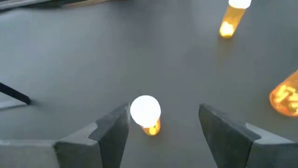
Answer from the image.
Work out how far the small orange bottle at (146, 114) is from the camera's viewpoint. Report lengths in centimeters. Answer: 13.1
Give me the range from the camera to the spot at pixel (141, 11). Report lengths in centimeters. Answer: 29.6
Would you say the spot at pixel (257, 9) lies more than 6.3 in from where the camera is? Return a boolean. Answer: True
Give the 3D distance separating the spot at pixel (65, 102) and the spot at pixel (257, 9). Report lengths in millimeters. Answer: 357
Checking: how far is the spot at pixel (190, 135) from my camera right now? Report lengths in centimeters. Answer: 17.8
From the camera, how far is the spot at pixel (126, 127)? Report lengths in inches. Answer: 3.8
